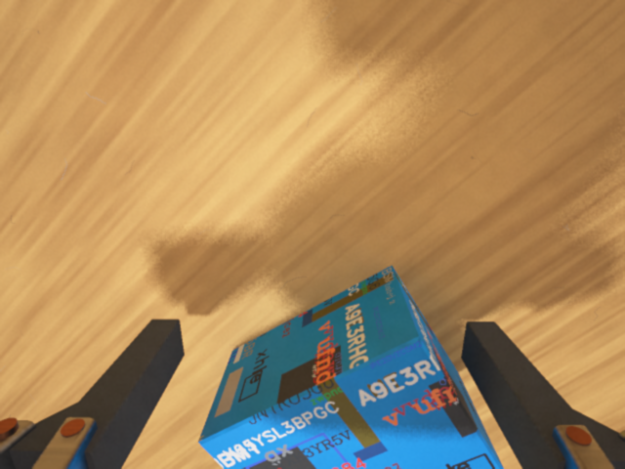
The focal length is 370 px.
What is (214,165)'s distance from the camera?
128 millimetres

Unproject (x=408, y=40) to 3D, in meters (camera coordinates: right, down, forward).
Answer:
(0.029, -0.059, 0.112)

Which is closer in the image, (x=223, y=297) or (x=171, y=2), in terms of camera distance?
(x=171, y=2)

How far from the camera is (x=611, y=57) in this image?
0.112 m

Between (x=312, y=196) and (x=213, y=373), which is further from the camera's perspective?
(x=213, y=373)

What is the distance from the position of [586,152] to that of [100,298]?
0.185m

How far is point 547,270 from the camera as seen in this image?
0.137 meters

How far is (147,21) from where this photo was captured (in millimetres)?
113

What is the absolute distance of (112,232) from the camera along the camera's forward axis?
0.454ft

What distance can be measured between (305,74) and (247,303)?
86 mm

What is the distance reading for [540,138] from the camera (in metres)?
0.121

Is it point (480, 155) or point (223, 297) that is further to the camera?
point (223, 297)

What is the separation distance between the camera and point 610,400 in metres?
0.156

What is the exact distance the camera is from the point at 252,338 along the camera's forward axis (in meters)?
0.152

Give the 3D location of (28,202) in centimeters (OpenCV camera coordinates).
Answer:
(-10.4, -1.2, 13.6)

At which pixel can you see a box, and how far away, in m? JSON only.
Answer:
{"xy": [348, 392], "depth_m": 0.103}

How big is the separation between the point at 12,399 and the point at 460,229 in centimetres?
20.8

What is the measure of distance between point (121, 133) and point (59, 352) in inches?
3.97
